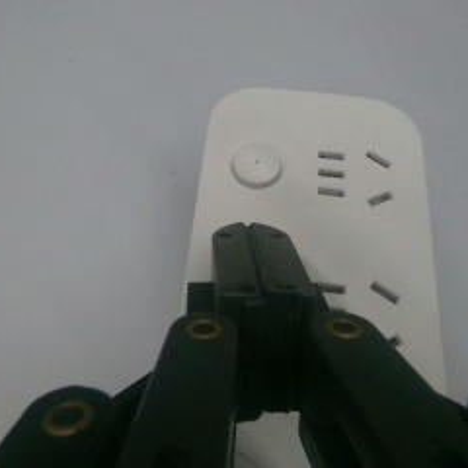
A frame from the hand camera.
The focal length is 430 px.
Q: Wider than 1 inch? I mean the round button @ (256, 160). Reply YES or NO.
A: NO
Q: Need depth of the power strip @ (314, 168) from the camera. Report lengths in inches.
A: 5.0 inches
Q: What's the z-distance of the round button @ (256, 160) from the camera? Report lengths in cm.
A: 12.7 centimetres
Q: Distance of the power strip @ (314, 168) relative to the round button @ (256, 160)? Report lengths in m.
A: 0.018 metres
